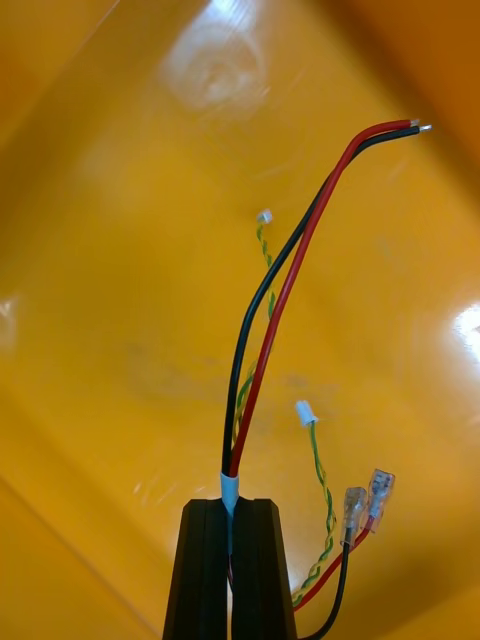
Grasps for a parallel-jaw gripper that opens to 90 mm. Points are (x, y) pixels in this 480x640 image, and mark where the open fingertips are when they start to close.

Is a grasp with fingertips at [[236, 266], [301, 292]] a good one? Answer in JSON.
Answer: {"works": true}

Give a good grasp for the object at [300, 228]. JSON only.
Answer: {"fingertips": [[249, 245], [306, 275]]}

